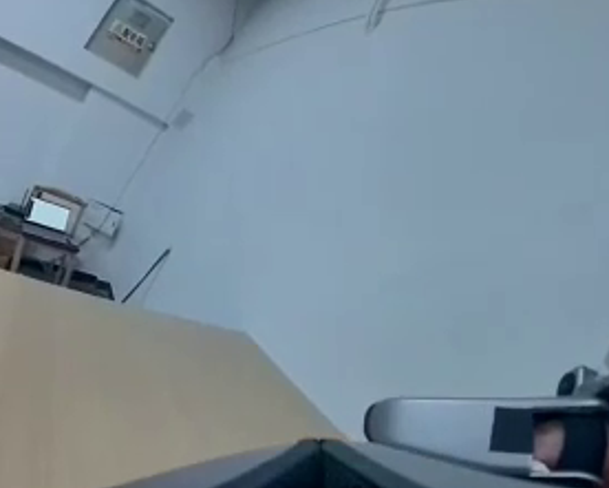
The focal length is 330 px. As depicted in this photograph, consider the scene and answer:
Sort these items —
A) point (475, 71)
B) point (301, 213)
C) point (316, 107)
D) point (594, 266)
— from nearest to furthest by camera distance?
point (594, 266) → point (475, 71) → point (301, 213) → point (316, 107)

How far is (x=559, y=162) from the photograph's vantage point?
61.9 centimetres

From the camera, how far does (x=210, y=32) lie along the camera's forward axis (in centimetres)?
249.2

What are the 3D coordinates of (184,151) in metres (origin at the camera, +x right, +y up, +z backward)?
(-0.824, 0.646, -2.211)

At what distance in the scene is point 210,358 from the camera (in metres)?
0.786

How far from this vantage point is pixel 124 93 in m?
2.292

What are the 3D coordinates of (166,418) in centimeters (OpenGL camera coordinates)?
(-23.3, -28.8, -49.1)

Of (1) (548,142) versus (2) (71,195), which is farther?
(2) (71,195)

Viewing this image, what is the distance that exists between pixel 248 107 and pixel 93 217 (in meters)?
1.577

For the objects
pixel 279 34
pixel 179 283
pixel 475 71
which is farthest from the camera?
pixel 279 34

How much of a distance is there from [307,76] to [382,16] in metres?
0.419

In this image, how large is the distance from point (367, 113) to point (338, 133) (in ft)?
0.404

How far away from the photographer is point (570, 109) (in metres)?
0.633

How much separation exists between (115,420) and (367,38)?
1504 mm

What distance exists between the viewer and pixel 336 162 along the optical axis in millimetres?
1115

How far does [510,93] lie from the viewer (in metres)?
0.755

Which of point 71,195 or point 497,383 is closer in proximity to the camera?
point 497,383

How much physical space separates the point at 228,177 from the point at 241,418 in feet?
4.070

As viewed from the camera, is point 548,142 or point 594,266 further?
point 548,142

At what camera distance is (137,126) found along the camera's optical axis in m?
2.439

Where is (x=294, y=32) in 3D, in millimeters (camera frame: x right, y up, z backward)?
(-60, 1226, -1778)

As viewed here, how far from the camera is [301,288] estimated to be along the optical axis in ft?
3.315

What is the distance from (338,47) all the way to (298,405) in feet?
4.690
